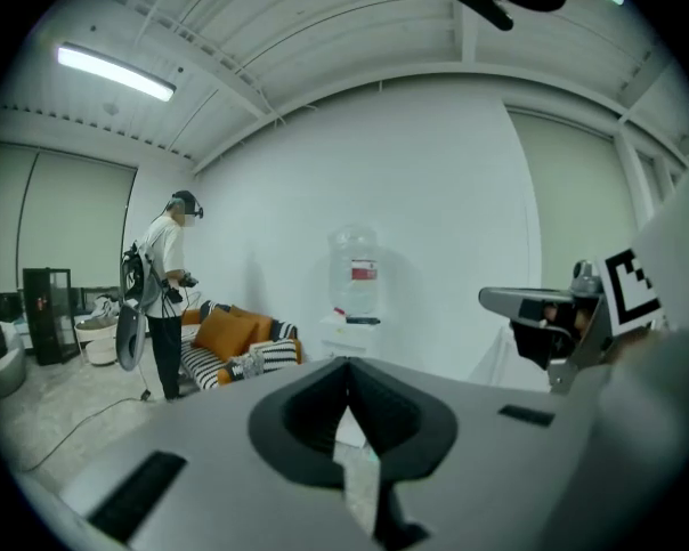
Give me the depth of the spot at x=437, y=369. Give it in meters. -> 0.903 m
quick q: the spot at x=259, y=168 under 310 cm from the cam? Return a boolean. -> true
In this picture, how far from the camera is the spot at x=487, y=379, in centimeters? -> 77.1 cm
